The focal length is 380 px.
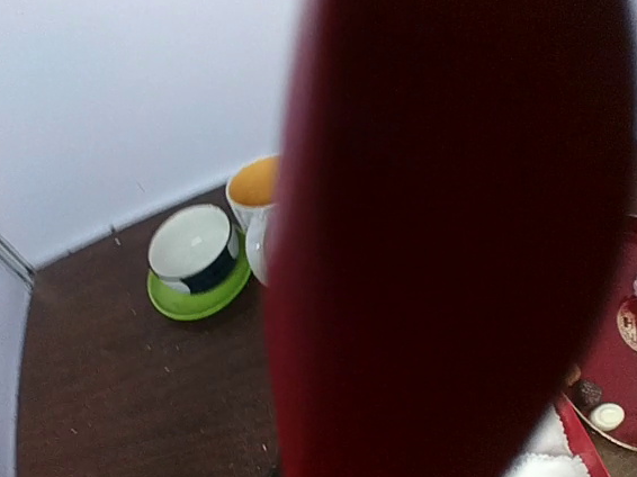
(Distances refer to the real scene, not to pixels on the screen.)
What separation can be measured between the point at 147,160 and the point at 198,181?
95 millimetres

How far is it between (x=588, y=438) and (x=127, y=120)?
0.671m

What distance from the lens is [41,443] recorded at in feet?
1.121

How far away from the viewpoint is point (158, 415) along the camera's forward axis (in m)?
0.359

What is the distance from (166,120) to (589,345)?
63.2 cm

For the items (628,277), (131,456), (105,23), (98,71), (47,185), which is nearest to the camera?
(131,456)

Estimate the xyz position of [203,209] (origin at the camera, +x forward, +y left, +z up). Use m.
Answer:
(0.458, 0.144, 0.036)

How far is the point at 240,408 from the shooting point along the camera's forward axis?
1.163 feet

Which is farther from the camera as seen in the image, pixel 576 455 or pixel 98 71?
pixel 98 71

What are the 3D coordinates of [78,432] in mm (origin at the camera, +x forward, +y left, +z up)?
(350, 289, -231)

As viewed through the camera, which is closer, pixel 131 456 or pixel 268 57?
pixel 131 456

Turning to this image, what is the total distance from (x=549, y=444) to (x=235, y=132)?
589 millimetres

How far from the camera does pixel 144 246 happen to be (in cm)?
53.1

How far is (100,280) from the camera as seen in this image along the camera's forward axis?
0.503m

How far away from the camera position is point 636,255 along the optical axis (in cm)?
37.0

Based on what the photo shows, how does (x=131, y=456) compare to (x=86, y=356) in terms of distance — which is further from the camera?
(x=86, y=356)

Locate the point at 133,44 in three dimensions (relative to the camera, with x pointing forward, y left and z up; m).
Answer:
(0.434, 0.256, 0.268)

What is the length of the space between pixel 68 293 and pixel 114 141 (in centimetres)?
24.7

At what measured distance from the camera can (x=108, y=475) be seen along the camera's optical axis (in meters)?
0.315

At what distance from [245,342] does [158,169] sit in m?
0.340

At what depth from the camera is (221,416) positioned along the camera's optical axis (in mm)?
350

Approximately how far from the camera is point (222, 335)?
0.414m

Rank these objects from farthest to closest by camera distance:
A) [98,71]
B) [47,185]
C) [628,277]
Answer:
[47,185], [98,71], [628,277]
